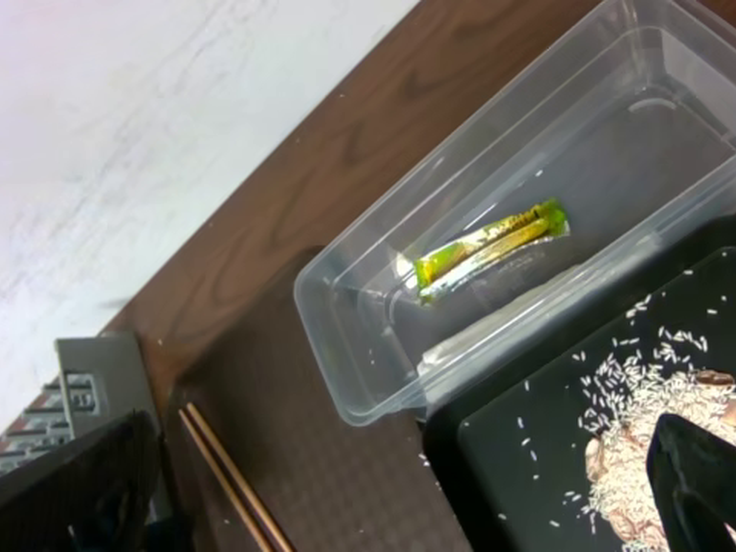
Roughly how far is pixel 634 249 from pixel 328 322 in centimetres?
22.4

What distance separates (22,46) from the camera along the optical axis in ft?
1.357

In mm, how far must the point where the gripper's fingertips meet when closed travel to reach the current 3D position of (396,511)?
361

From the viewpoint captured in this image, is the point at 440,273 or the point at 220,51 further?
the point at 220,51

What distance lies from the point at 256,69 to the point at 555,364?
0.397 m

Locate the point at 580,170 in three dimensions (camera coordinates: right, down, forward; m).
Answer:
(0.163, -0.081, 0.371)

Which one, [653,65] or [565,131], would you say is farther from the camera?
[565,131]

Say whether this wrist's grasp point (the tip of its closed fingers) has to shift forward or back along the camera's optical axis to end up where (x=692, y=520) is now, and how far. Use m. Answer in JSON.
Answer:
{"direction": "back", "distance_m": 0.018}

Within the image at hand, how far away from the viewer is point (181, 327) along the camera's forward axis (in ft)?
2.109

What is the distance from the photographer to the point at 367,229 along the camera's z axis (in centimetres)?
38.2

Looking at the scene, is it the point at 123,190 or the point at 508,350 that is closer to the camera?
the point at 508,350

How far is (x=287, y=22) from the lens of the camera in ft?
1.563

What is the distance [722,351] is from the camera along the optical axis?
11.79 inches

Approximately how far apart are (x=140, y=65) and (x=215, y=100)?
0.252 ft

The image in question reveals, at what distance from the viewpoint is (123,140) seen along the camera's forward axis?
51.7cm

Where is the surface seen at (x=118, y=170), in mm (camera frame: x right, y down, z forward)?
(-264, -112, 543)

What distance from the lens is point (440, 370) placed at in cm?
33.8

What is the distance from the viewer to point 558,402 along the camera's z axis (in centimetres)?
35.4

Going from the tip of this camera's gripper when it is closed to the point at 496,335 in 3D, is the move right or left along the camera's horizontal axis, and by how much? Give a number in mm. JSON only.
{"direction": "right", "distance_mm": 80}

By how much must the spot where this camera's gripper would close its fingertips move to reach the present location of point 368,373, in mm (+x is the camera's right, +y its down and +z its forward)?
(-4, 41, 291)

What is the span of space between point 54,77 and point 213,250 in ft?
0.820

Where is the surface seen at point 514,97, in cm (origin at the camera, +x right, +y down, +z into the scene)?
(9.7, -11.8, 32.1)

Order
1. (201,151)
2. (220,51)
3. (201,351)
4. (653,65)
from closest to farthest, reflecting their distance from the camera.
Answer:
(653,65), (220,51), (201,151), (201,351)

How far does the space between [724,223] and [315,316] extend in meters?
0.291

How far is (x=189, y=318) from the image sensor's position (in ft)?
2.091

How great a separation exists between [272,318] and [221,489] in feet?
0.630

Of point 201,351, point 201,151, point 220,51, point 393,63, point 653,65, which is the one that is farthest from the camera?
point 201,351
